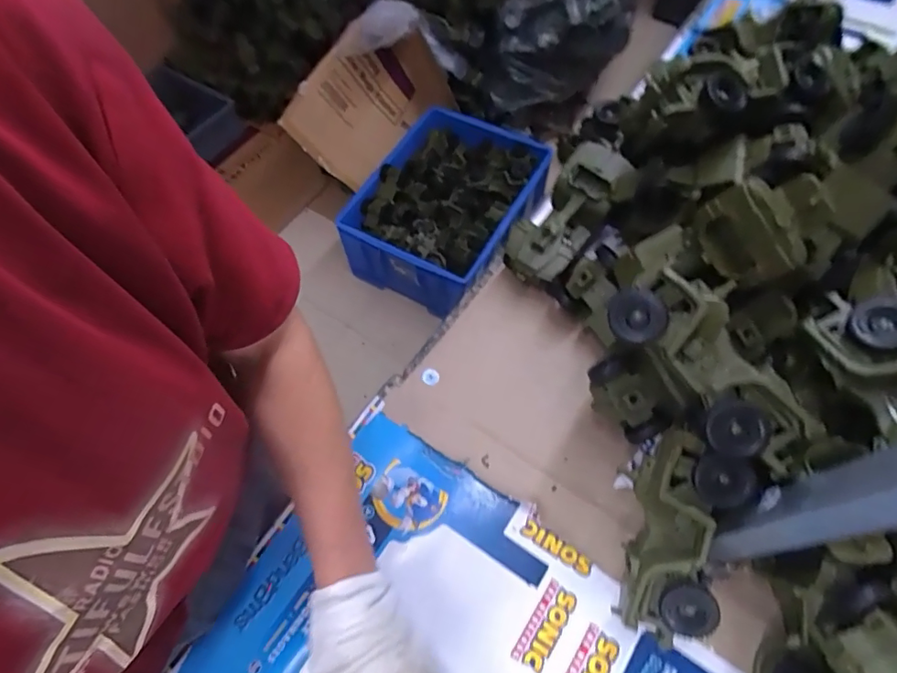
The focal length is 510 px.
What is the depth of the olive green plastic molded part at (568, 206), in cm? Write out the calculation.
Edge pixels: (618, 152), (519, 276)
Actual size ~ 19.6 cm
Apparent size = sqrt((618 - 519)**2 + (276 - 152)**2) = 159 px
Distance from the camera = focal length * actual size / apparent size = 510 * 19.6 / 159 = 62.9 cm
